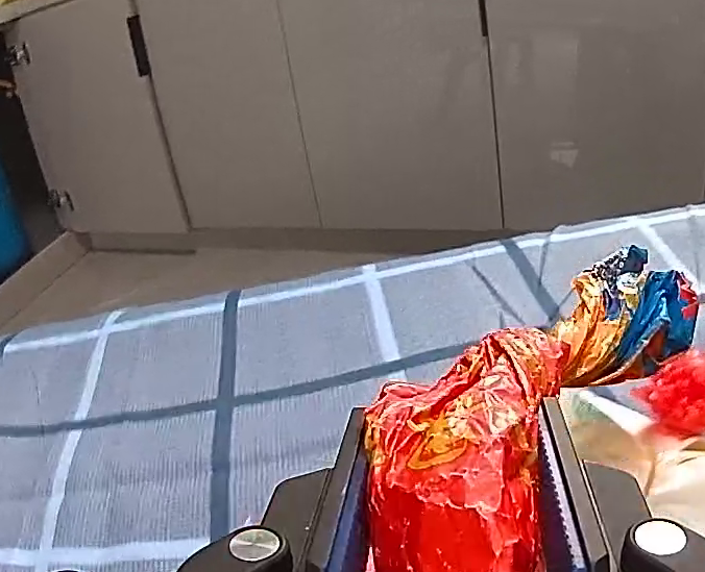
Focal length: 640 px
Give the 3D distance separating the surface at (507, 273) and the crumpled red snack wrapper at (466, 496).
0.363 m

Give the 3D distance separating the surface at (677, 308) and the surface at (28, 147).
1.961 m

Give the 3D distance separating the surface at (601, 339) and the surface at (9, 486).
0.352 m

